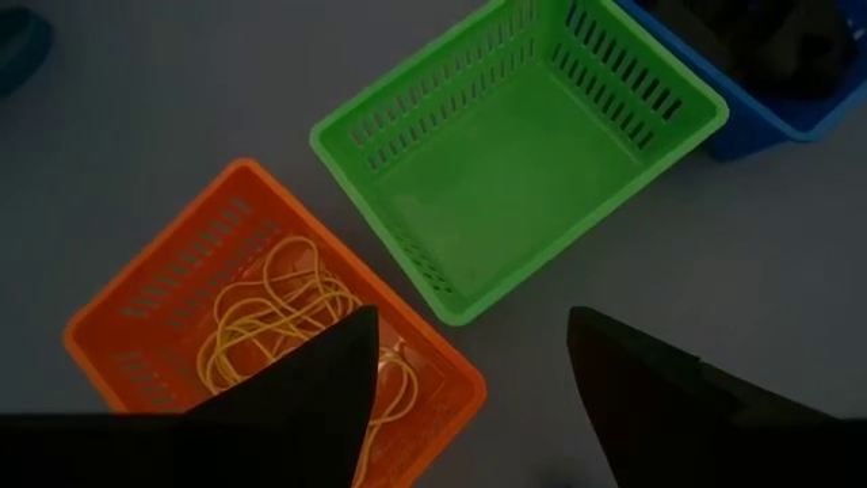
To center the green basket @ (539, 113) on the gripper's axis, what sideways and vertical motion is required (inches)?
1.9 in right, 1.5 in up.
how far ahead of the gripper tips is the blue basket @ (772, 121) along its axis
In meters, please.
0.095 m.
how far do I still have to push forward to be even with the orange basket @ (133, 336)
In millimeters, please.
91 mm.
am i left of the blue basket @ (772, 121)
Yes.
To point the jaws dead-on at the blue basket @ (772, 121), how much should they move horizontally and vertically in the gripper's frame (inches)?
5.1 in right, 1.6 in up.
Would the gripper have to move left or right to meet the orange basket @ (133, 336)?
Left.
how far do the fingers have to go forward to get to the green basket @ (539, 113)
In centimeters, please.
17.0 cm.
